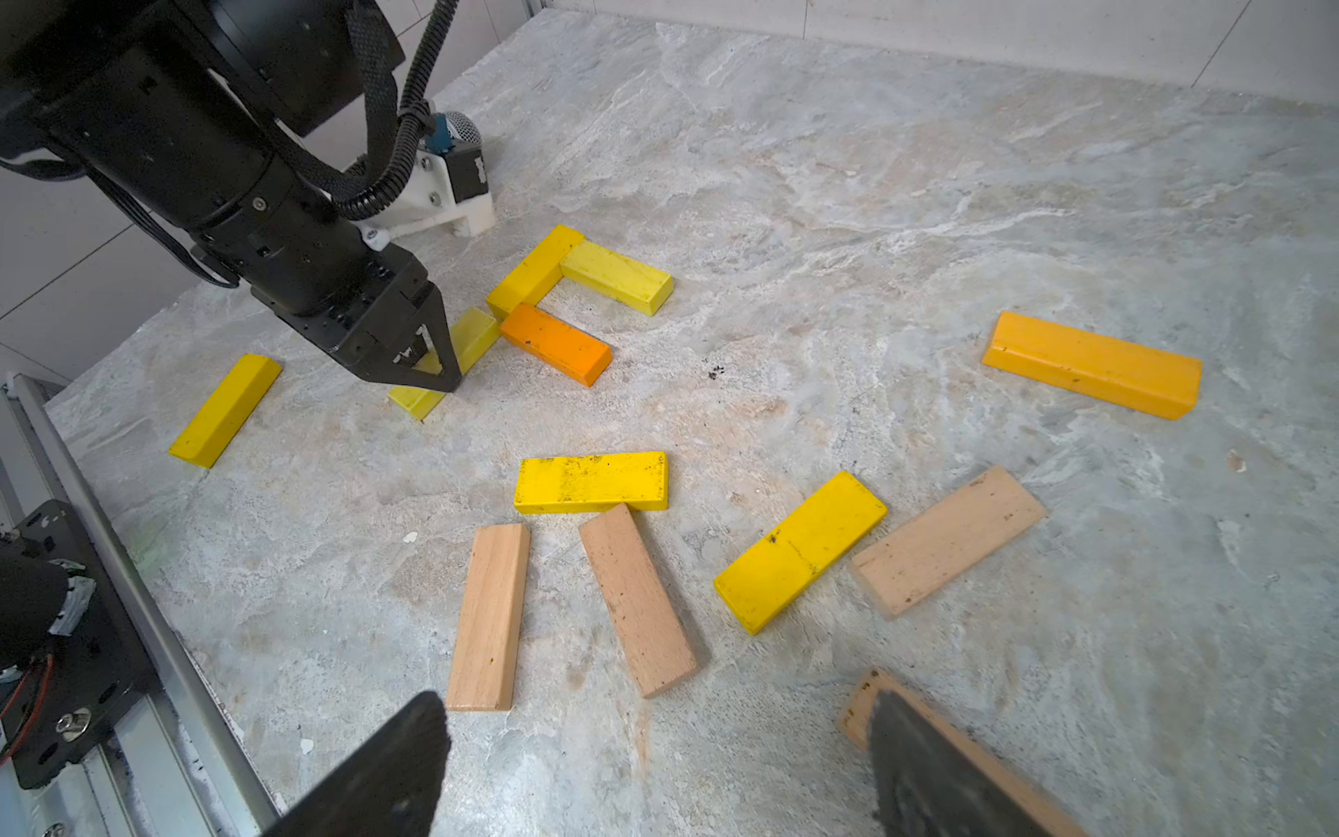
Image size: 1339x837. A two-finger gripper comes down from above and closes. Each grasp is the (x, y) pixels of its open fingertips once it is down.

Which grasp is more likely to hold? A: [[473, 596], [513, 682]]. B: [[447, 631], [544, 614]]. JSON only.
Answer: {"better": "B", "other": "too_narrow"}

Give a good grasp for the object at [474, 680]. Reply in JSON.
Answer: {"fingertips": [[452, 617], [540, 612]]}

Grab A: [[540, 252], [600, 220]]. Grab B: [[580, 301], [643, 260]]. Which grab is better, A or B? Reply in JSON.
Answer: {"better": "B", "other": "slips"}

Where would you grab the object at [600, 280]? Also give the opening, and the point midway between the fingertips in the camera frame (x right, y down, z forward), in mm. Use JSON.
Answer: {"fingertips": [[497, 349], [568, 317]], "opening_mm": 58, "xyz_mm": [-88, -77, 358]}

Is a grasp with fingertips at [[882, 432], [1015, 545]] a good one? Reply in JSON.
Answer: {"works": false, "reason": "off_balance"}

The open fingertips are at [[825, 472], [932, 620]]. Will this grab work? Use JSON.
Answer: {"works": true}

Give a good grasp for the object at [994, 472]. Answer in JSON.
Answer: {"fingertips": [[810, 474], [929, 631]]}

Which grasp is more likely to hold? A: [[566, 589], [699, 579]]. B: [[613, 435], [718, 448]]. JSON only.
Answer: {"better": "A", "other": "misses"}

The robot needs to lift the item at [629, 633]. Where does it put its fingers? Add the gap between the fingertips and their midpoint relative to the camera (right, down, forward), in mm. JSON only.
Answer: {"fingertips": [[570, 569], [674, 548]], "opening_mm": 59, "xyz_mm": [-15, 60, 262]}

